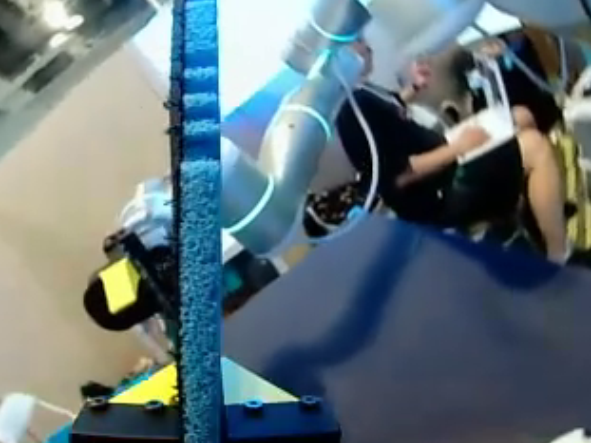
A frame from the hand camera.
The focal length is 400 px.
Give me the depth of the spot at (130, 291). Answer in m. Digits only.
0.26

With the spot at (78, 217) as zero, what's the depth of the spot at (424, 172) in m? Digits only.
-0.92

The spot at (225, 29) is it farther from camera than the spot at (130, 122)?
Nope.

